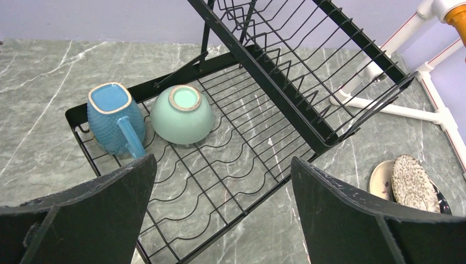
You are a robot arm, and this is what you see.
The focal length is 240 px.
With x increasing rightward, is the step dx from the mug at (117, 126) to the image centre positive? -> Yes.
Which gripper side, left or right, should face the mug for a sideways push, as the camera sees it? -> Left.
